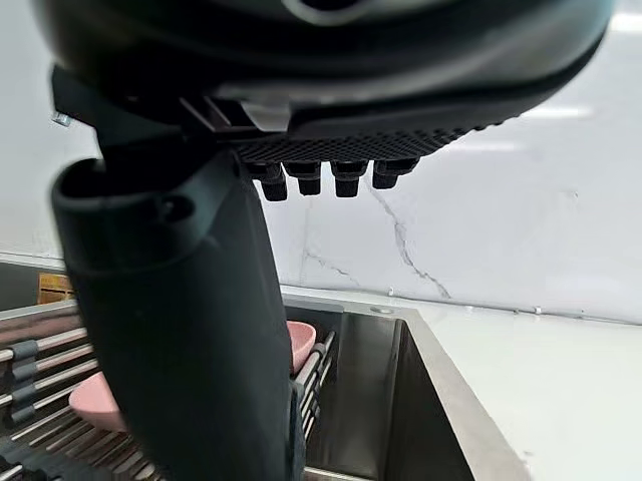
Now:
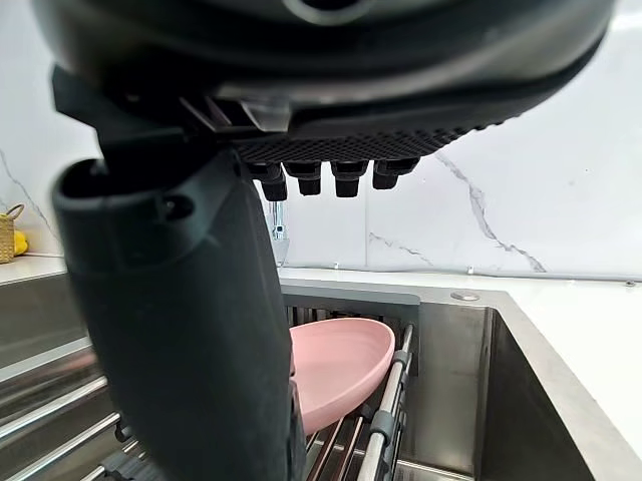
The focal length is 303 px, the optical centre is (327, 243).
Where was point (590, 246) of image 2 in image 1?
[485, 279]
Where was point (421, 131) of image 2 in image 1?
on the gripper
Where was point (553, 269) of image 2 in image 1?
[457, 296]
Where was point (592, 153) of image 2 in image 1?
[490, 204]
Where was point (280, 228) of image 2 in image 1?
hidden
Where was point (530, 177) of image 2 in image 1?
[442, 217]
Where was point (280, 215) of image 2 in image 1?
hidden
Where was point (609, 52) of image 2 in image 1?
[507, 126]
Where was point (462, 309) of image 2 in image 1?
[378, 319]
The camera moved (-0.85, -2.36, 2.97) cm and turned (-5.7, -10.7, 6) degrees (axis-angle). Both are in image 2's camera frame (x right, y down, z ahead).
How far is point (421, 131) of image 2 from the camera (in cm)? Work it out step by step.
Match in image 1: it moves with the camera, so can't triangulate
Estimated depth ~ 6.6 cm
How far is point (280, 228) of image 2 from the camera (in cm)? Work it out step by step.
Match in image 1: hidden, so can't triangulate
Estimated depth ~ 54.6 cm
